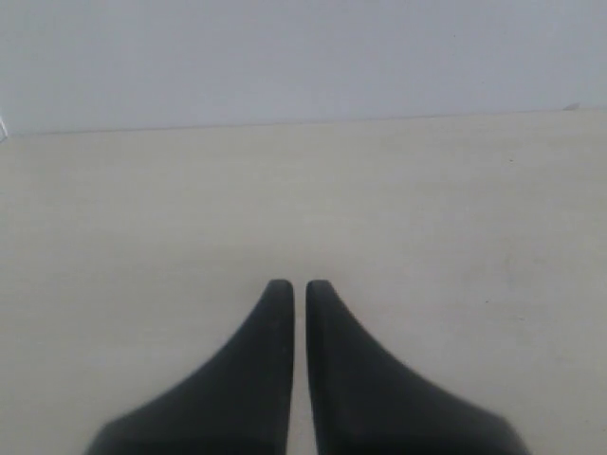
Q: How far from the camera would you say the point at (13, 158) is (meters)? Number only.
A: 0.618
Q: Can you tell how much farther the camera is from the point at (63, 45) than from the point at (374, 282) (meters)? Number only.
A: 0.193
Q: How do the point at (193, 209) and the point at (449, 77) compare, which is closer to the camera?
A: point at (193, 209)
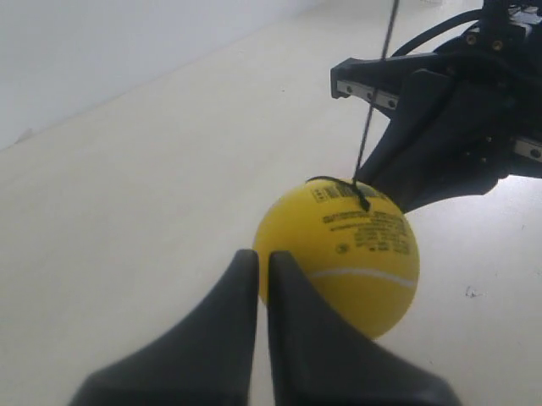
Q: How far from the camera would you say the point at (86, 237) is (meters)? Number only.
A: 0.378
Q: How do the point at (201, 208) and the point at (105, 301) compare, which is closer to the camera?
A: point at (105, 301)
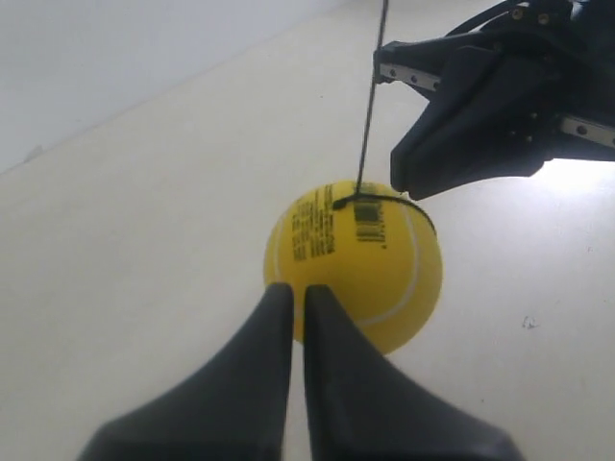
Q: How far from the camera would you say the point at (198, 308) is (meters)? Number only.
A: 0.352
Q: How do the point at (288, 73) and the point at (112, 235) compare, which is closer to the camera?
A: point at (112, 235)
